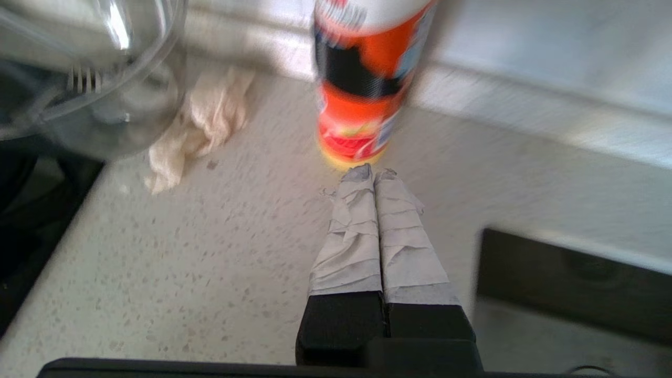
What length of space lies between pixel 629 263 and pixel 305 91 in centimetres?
29.1

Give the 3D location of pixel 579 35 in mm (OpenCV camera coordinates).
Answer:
(158, -103, 218)

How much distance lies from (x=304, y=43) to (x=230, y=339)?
23.1 cm

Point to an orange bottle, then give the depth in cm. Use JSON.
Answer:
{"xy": [367, 84], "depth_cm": 18.0}

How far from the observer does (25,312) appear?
218 millimetres

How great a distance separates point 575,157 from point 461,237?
0.13m

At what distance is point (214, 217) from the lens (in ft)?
0.80

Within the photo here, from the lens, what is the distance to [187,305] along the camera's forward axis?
22.3 cm

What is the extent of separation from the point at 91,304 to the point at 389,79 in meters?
0.23

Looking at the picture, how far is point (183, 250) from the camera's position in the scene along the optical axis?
236mm

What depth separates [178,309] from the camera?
0.728 feet

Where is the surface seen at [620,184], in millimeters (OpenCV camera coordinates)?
(232, -8, 274)

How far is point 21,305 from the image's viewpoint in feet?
0.71

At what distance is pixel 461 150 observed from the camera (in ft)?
0.92

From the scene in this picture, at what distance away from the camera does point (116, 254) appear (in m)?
0.23
